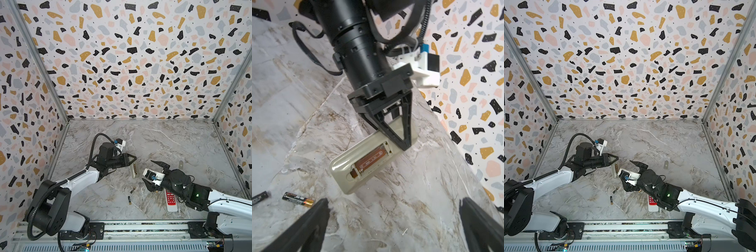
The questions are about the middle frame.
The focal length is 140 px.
left or right of the jaws: the beige remote near <350, 174>
Tell me briefly.
Answer: Left, no doubt.
How far forward is the beige remote near <350, 174>, measured from the fingertips along where the gripper points? Tell me briefly.
Answer: Still 0.071 m.
